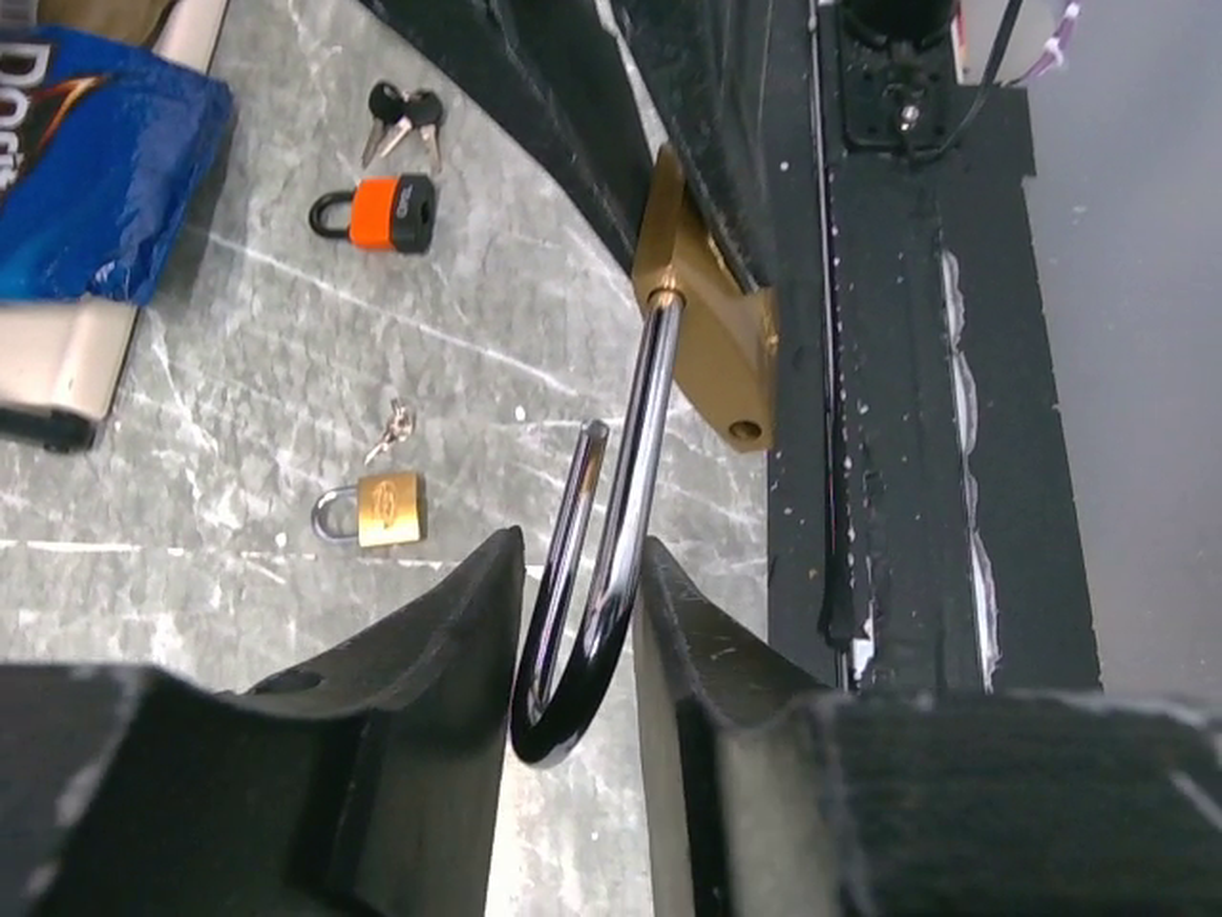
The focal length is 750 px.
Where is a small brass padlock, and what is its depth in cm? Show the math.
Location: (388, 497)
Edges: (365, 477), (372, 546)
Apparent span = √((372 - 365)² + (546 - 477)²) = 69 px
Real span ≈ 3.6 cm
Distance from the camera = focal length × real span / apparent span = 750 × 3.6 / 69 = 39.1 cm
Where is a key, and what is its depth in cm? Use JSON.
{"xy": [388, 104], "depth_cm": 45.8}
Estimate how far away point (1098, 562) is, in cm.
37.2
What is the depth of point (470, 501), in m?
0.396
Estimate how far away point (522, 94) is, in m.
0.126
